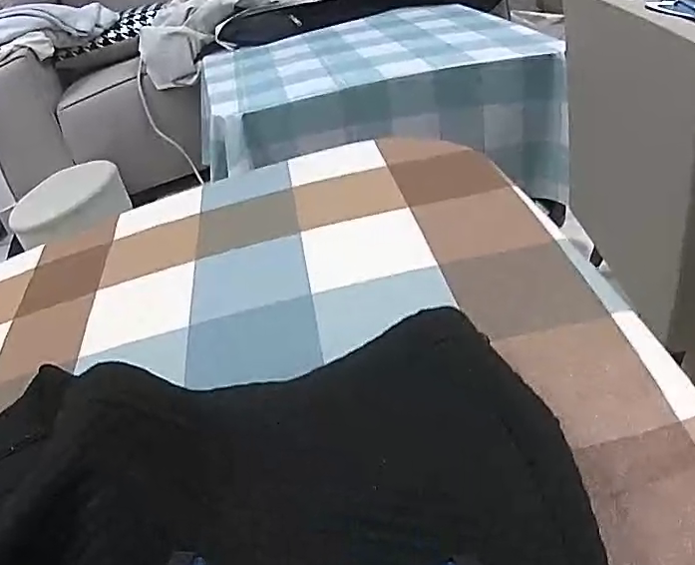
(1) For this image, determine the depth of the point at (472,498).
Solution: 17.6 cm
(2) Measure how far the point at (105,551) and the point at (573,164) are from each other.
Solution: 86.1 cm
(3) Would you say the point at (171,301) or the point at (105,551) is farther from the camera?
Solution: The point at (171,301)
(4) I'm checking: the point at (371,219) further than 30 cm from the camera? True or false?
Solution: True
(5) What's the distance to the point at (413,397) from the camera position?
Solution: 21.7 cm
